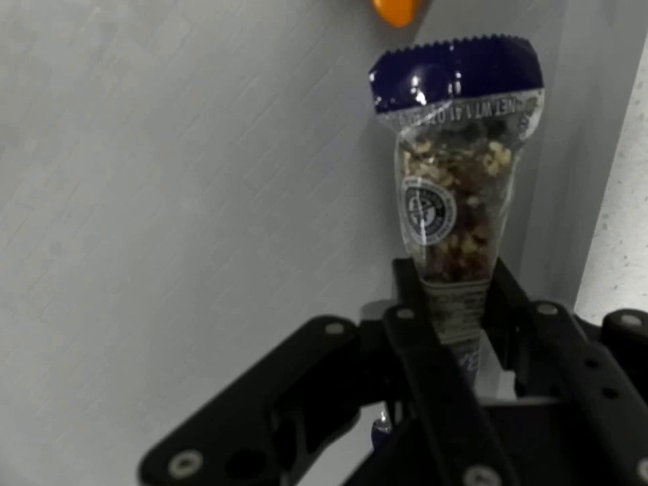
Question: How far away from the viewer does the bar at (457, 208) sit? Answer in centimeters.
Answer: Around 13.2 cm

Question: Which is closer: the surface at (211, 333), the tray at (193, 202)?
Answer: The tray at (193, 202)

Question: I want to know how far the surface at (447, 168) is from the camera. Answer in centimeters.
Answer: Around 12.7 cm

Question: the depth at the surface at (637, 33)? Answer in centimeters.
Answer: Around 14.3 cm

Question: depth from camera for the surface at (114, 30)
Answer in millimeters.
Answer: Around 155 mm

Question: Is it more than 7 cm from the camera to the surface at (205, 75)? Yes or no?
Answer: Yes

